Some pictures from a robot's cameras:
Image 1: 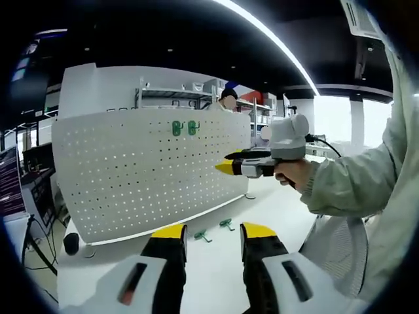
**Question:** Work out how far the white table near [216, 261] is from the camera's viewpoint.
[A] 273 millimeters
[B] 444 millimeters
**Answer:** A

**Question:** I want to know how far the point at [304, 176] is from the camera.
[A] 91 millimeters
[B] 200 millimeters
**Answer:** B

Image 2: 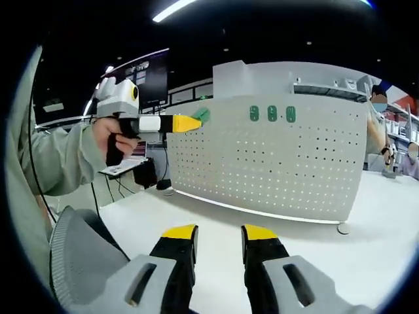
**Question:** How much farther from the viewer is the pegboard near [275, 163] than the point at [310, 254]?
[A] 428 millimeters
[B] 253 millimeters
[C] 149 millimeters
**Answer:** C

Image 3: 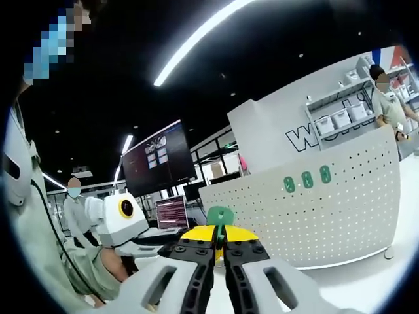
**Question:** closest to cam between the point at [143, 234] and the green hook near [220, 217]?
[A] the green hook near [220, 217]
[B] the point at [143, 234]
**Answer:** A

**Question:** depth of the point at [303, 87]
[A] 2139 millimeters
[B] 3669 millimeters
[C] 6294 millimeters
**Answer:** A

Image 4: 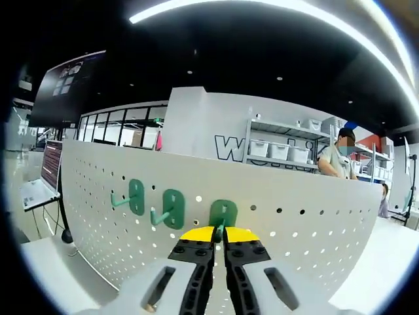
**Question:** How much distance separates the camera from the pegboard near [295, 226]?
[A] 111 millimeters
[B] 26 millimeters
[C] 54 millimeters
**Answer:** A

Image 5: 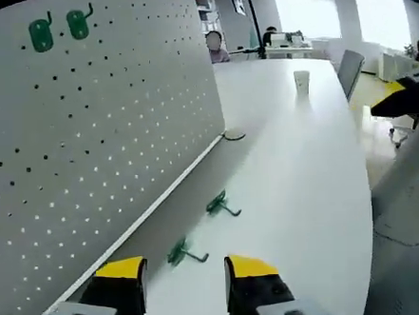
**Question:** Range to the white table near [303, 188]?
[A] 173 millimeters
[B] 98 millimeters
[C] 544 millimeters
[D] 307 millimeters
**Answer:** D

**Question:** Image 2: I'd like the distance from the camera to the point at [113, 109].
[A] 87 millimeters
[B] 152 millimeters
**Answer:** B

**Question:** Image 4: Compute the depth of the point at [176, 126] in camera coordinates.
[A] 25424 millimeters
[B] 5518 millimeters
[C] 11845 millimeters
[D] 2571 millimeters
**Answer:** D

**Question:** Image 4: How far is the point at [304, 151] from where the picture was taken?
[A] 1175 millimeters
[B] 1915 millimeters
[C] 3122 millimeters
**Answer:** B

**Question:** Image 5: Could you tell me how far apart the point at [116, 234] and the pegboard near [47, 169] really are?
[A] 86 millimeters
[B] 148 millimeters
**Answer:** B

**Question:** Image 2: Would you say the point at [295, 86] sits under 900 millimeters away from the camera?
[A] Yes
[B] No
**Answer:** B

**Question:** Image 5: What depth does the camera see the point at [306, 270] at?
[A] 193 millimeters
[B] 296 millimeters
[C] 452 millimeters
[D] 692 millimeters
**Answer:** A

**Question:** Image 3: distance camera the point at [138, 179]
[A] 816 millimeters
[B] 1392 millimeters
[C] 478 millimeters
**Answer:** A

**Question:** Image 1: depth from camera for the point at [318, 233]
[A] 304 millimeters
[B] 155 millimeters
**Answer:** A

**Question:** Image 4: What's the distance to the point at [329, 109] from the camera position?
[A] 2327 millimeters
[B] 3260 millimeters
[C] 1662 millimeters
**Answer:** A

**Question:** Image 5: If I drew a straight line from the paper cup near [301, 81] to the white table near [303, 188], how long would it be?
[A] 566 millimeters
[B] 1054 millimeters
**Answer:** A

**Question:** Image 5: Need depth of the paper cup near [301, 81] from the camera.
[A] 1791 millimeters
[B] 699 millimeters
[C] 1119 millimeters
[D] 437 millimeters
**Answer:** B

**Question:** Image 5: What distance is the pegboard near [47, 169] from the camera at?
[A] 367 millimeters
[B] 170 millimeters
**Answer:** B

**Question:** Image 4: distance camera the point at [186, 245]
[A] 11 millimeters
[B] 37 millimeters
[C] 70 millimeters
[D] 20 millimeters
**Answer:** C

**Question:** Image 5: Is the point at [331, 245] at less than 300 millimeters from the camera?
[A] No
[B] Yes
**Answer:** B

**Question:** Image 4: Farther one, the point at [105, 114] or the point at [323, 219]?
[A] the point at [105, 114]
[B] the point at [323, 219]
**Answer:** A

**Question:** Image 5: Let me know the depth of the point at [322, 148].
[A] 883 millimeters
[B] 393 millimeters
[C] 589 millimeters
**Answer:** B

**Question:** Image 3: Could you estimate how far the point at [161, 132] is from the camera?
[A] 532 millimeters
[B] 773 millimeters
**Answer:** B

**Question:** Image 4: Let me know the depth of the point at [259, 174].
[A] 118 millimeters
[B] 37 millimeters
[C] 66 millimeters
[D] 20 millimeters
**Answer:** A

